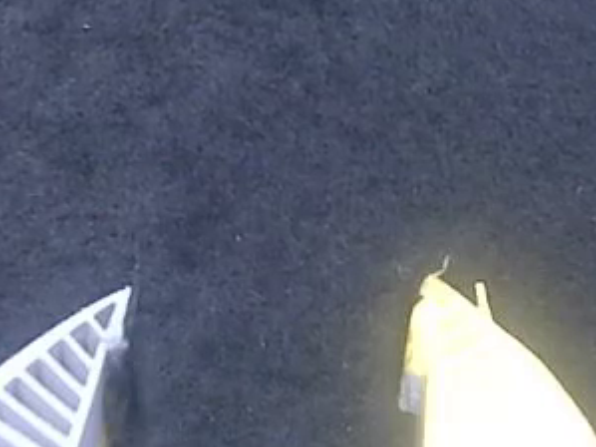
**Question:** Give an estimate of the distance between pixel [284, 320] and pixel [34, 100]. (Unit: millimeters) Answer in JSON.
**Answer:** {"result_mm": 72}

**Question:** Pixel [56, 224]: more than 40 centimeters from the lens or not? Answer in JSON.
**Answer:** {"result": false}

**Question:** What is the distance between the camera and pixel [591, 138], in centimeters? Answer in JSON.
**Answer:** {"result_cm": 24.7}

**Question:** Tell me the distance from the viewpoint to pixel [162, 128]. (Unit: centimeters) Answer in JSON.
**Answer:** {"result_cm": 20.3}

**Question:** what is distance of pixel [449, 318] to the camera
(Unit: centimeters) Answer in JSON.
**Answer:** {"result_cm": 12.9}

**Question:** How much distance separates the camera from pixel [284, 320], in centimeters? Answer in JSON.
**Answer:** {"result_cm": 19.3}

